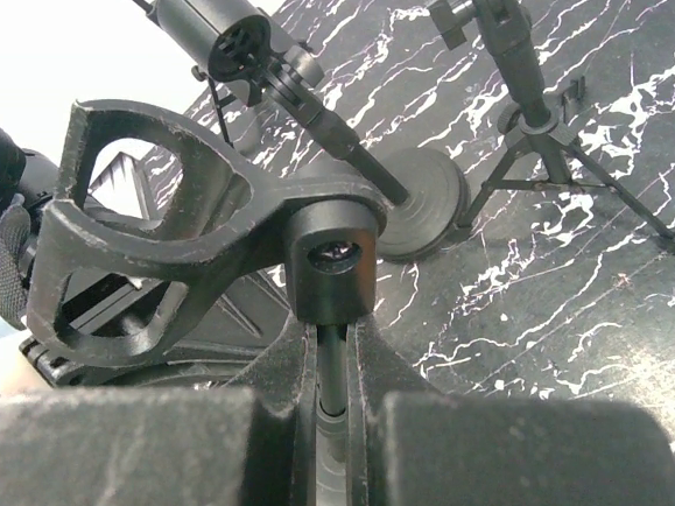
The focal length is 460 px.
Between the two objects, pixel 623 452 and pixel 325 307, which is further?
pixel 325 307

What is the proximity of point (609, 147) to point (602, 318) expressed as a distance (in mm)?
131

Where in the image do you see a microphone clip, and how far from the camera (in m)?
[258,216], 0.089 m

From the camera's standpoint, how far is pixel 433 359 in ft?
1.19

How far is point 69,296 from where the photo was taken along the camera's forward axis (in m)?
0.19

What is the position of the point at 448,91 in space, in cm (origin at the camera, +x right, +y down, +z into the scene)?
(10.8, -15.7, 44.1)

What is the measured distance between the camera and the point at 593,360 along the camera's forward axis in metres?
0.30

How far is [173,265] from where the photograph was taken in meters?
0.09

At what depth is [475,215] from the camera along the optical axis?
0.35 meters

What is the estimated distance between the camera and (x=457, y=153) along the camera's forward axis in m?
0.41

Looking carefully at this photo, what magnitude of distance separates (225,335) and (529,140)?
0.21 metres

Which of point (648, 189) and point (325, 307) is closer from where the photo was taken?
point (325, 307)

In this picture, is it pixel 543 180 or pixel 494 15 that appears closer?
pixel 494 15

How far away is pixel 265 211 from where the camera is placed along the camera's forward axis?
0.295ft

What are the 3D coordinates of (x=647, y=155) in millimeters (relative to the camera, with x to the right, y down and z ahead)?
(222, -70, 322)

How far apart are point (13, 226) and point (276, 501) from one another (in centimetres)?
23.0

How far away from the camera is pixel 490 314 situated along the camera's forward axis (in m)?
0.35

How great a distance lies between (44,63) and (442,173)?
0.59 m
